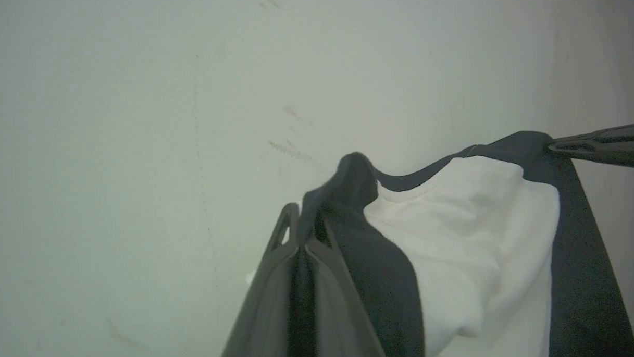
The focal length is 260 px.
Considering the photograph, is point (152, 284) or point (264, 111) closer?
point (152, 284)

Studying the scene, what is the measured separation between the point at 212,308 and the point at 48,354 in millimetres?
86

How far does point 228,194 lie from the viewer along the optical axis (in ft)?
0.513

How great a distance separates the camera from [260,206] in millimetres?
165

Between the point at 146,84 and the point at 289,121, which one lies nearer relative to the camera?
the point at 146,84

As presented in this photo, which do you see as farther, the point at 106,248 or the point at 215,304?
the point at 215,304

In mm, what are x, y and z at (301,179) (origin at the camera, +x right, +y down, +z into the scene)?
(-11, 0, 175)

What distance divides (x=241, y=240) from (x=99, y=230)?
75mm

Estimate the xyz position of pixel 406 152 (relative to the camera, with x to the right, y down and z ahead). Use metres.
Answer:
(0.073, -0.021, 0.212)

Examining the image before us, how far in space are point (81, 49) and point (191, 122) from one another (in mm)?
71

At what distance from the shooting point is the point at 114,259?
0.135 meters

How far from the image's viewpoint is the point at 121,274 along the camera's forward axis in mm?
136

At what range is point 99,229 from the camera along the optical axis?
0.131 m

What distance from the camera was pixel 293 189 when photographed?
17.3cm

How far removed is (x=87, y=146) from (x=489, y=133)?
1.066ft

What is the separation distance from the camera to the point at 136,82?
145mm

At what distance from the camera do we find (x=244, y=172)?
16.0cm

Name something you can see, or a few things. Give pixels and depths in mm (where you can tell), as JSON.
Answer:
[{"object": "garment", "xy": [463, 226]}, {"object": "plain pale wall", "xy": [134, 123], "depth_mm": 140}]
